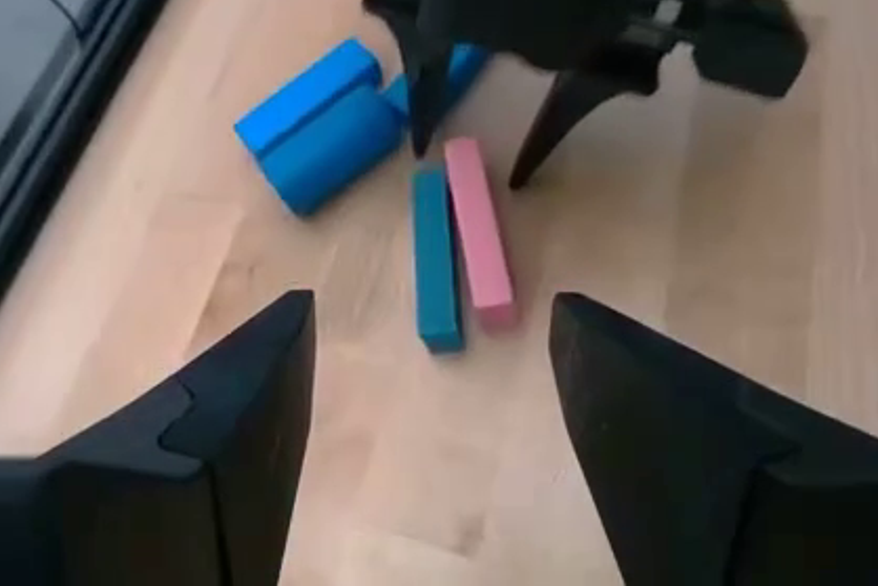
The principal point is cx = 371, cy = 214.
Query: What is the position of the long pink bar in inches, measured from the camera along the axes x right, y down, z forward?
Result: [1.5, -0.6, 10.8]
